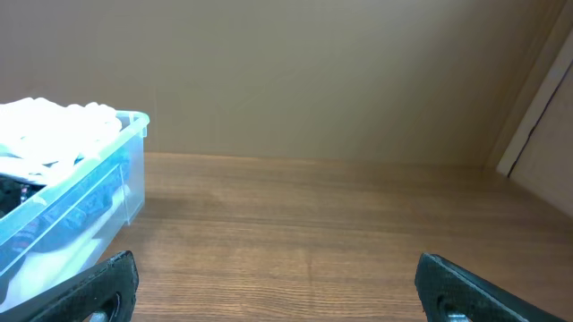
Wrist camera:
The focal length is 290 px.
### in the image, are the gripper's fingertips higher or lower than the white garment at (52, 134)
Lower.

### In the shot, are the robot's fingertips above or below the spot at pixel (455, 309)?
Above.

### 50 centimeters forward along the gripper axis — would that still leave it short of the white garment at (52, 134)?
No.

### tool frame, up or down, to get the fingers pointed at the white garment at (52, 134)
Down.

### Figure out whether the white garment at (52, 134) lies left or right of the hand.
Left.

